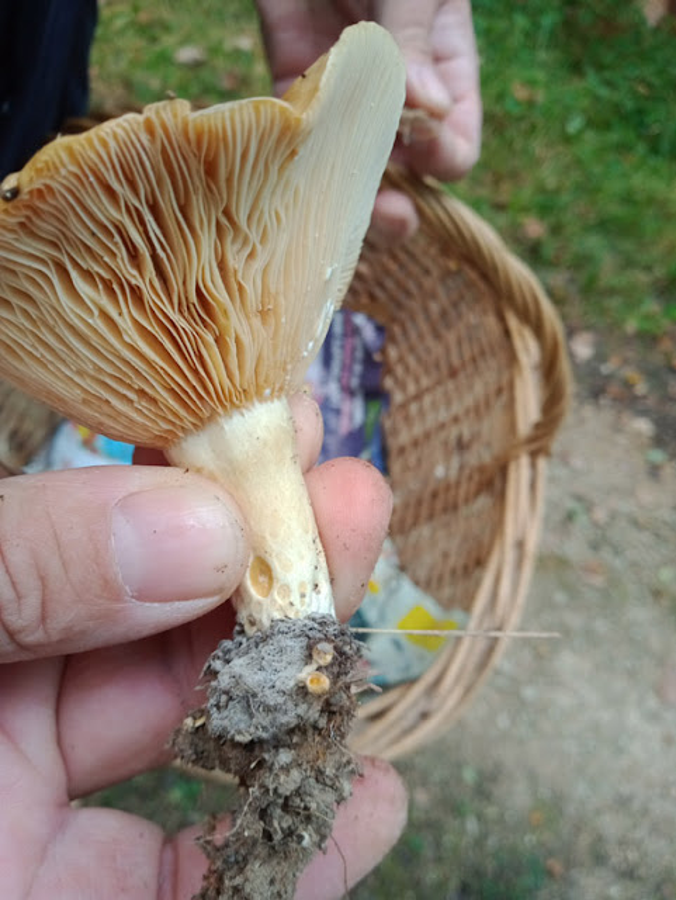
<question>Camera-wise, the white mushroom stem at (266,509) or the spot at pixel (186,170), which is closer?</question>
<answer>spot at pixel (186,170)</answer>
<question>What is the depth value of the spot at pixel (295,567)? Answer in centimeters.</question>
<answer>12.6</answer>
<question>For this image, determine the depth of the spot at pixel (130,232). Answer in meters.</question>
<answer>0.105</answer>
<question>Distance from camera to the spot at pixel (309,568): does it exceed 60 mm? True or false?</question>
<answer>true</answer>
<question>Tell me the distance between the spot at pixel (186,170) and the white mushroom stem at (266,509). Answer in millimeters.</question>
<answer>41</answer>
